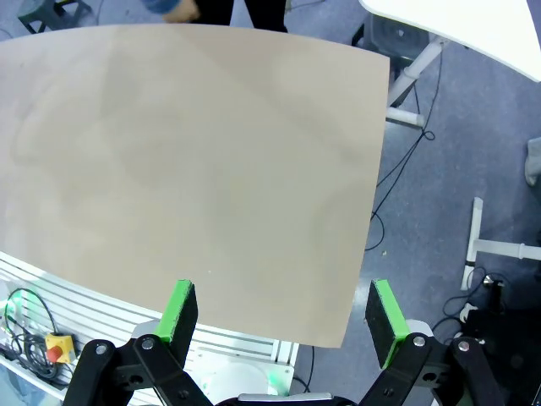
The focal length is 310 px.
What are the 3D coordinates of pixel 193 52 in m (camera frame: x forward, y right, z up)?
(0.567, -0.163, 0.325)

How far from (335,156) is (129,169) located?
15.70 inches

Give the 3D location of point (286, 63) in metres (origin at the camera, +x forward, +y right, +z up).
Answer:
(0.564, 0.030, 0.291)

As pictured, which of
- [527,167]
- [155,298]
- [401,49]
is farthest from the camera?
[527,167]

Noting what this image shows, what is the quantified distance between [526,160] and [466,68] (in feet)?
2.25

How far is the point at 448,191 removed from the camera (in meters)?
1.44

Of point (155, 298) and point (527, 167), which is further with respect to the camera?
point (527, 167)

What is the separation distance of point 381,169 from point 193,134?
1.13m

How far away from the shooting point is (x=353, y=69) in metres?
0.56

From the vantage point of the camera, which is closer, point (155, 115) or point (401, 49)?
point (155, 115)

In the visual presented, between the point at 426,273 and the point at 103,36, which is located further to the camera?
the point at 426,273

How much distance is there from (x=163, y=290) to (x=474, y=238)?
153.7 centimetres

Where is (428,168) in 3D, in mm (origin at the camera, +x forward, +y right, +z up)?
(1444, 816, 211)

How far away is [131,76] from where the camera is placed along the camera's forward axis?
0.57 m

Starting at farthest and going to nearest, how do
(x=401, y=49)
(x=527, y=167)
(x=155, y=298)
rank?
(x=527, y=167), (x=401, y=49), (x=155, y=298)

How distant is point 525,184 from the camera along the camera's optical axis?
142.8cm

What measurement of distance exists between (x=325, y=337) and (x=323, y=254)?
163mm

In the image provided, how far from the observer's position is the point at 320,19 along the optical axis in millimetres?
1479

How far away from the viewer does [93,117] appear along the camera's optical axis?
1.853ft

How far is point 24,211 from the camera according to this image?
22.10 inches

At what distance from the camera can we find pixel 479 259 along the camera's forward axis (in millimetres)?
1413

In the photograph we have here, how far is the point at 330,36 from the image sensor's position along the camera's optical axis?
4.837 feet

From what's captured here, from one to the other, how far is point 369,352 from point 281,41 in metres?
1.50
